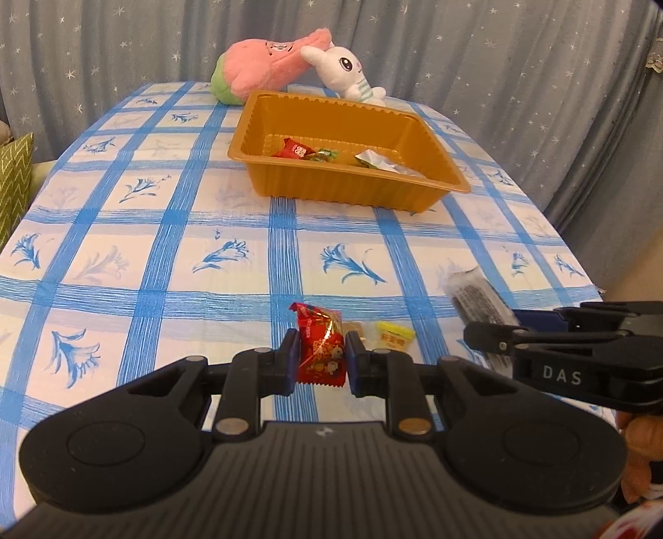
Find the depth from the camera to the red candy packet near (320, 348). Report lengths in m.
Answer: about 0.143 metres
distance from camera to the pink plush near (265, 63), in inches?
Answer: about 17.9 inches
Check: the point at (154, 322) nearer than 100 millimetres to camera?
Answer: no
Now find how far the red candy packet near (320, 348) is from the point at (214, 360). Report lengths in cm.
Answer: about 10.5 centimetres
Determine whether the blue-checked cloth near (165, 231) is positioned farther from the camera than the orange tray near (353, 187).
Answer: no
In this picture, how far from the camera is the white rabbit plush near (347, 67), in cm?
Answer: about 47.1 centimetres
